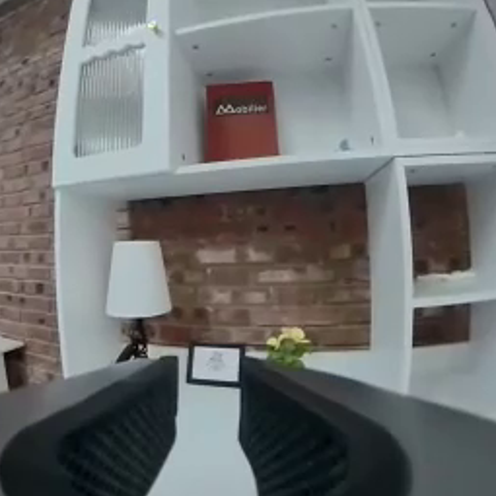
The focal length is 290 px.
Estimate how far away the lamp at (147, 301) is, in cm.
66.7
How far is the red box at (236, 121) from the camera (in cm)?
71.6
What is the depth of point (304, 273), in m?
0.770
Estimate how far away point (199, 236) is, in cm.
85.7
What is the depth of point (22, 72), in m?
1.151
